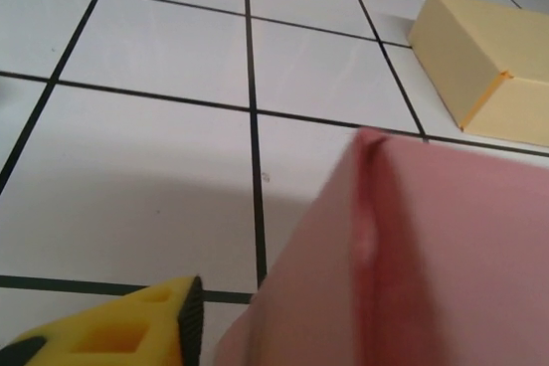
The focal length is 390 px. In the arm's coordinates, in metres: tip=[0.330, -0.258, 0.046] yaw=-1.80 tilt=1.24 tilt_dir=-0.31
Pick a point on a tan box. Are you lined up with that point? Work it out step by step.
Tan box: at (491, 58)
Spot straight below the gripper: (222, 345)
Offset right in the image: about 0.139 m
Offset up in the image: about 0.149 m
Image right, in the arm's axes = (cos(yaw), sin(yaw)) = (cos(-1.80), sin(-1.80)) = (-0.227, -0.974)
Image up, in the arm's axes = (-sin(yaw), cos(yaw)) = (0.974, -0.227)
Move = offset right * image right + offset up * image up = 0.139 * (-0.227, -0.974) + 0.149 * (0.974, -0.227) = (0.114, -0.169) m
Goal = tip + move = (0.330, -0.258) + (0.114, -0.169) = (0.444, -0.427) m
Length of the move = sqrt(0.114^2 + (-0.169)^2) = 0.204 m
Lined up (within 0.02 m)? 0.204 >= 0.02, so no
